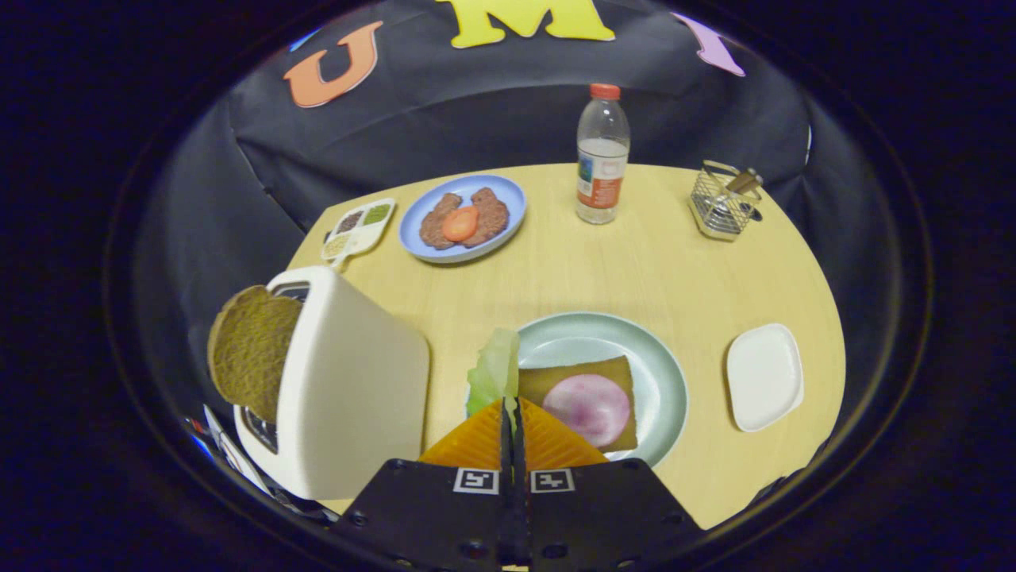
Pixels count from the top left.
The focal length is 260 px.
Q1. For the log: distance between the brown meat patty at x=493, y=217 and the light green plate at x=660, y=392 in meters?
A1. Around 0.334 m.

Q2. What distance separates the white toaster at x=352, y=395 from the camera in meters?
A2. Around 0.136 m.

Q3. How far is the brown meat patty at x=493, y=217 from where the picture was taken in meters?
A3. Around 0.362 m.

